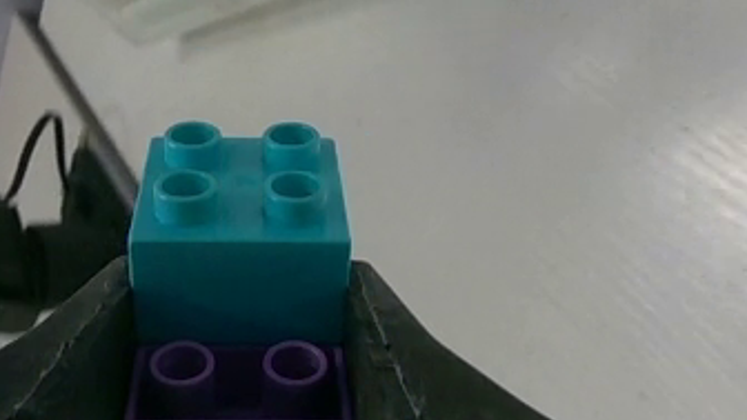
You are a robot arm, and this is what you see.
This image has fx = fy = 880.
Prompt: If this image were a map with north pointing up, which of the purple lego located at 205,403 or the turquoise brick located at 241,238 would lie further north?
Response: the turquoise brick

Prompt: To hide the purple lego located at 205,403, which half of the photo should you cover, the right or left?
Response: left

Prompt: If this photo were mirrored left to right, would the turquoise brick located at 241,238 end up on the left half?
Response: no

